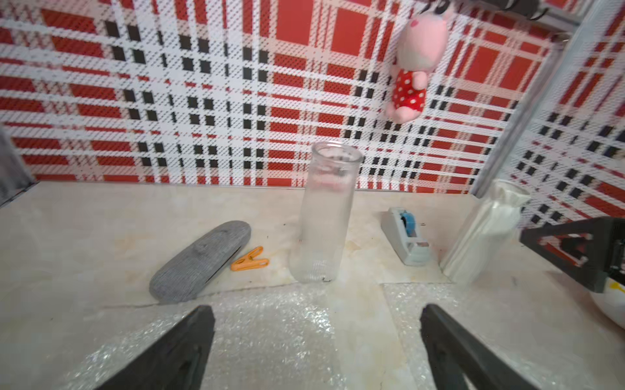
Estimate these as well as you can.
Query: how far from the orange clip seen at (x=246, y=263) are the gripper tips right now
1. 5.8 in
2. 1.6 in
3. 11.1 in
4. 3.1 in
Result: 3
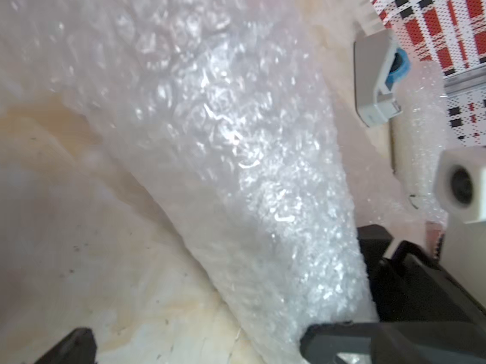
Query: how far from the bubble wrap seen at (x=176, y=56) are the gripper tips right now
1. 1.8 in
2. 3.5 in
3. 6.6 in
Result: 2
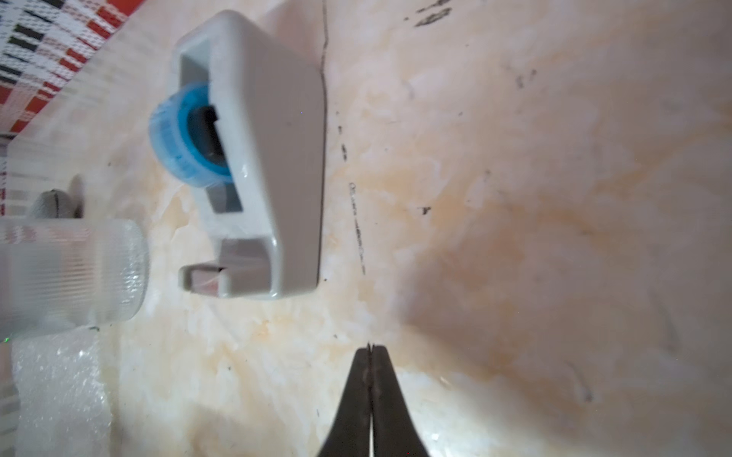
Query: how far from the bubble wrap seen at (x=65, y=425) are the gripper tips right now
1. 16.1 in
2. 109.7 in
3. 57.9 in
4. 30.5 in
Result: 1
